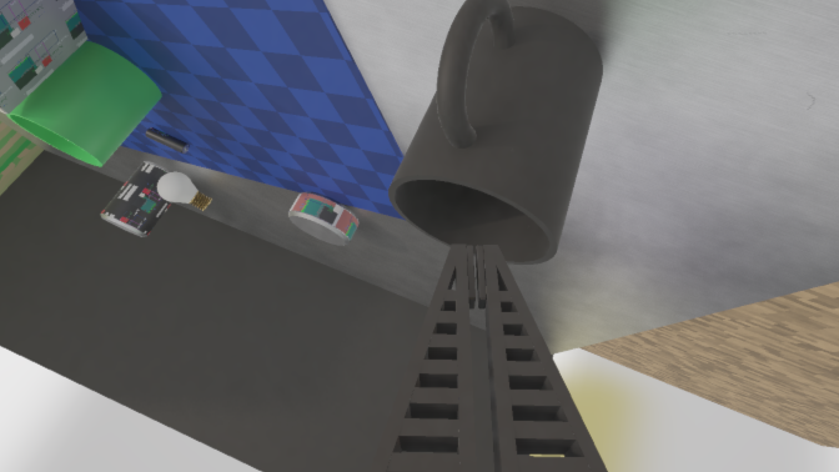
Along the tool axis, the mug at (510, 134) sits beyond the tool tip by 4.8 cm.
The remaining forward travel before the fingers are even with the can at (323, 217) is 25.0 cm.
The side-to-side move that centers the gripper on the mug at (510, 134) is 1.5 cm right.
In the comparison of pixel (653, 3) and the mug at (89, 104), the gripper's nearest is pixel (653, 3).
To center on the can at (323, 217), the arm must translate left.
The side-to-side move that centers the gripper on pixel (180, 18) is 19.9 cm left.
